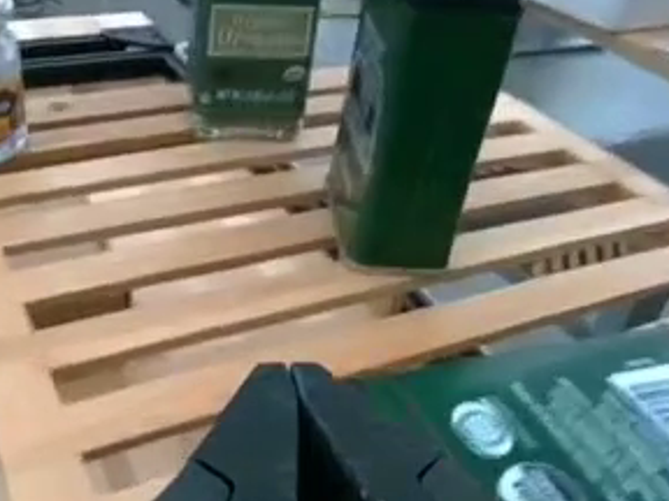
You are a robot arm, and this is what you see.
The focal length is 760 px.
Pixel (117,302) is how far from the camera, in centimeters? A rough figure will do.
=> 21 centimetres
Camera distance of pixel (495,367), in centimeters? A rough figure will do.
=> 16 centimetres
Which one is deeper in the image, pixel (447,38) or pixel (31,492)?
=> pixel (447,38)
Which object has the greater depth, pixel (26,497) or pixel (449,3)?
=> pixel (449,3)
Estimate the distance that separates pixel (26,497) and pixel (447,38). Measure in centimeters. A rough figure will do.
=> 14 centimetres
